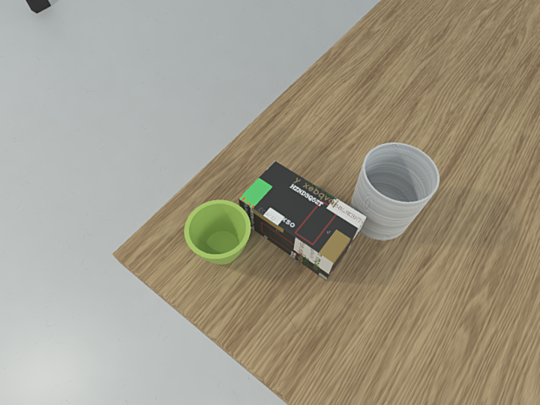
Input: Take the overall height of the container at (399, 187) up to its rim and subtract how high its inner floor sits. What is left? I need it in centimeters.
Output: 8.1
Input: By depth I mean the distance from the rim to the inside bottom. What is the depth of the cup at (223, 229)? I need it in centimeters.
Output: 4.1
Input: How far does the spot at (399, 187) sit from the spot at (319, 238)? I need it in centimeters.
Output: 13.4
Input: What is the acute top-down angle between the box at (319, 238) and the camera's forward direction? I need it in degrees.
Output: 53
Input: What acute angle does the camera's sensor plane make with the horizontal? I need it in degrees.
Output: 31
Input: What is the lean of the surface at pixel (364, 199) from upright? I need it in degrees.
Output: 2
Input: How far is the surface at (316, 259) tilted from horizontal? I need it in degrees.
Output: 90
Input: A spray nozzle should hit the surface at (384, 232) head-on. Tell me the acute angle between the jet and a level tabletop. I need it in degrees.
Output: 2
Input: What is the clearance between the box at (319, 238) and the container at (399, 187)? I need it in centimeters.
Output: 0.8
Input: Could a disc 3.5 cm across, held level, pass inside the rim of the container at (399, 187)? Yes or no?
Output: yes
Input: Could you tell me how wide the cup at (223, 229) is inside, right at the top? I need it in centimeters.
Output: 5.7
